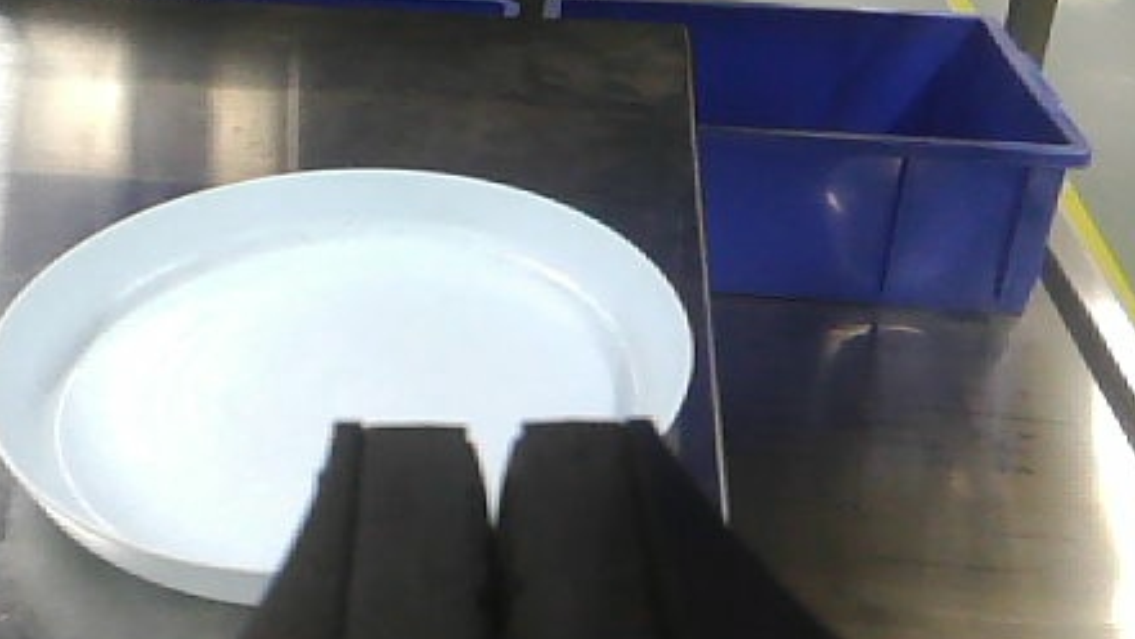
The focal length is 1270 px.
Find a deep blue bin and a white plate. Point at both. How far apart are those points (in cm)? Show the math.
Deep blue bin: at (884, 150), depth ~ 108.8 cm
White plate: at (173, 374), depth ~ 35.2 cm
Difference in the image plane ~ 43.2 cm
Depth difference = 108.8 - 35.2 = 73.6 cm
Total distance = sqrt(difference in the image plane**2 + depth difference**2) = sqrt(43.2**2 + 73.6**2) = 85.3 cm
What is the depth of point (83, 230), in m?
0.42
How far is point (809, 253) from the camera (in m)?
1.15
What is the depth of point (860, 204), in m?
1.12
